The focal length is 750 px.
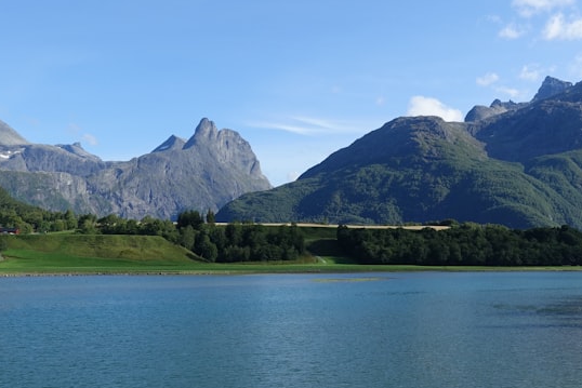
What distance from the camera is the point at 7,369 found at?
231 feet

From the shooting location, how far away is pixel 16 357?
77.7 metres

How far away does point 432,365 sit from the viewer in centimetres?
7024

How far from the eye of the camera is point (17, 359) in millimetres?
76350

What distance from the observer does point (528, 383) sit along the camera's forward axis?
60.4 m

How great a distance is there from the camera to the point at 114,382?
63.8m
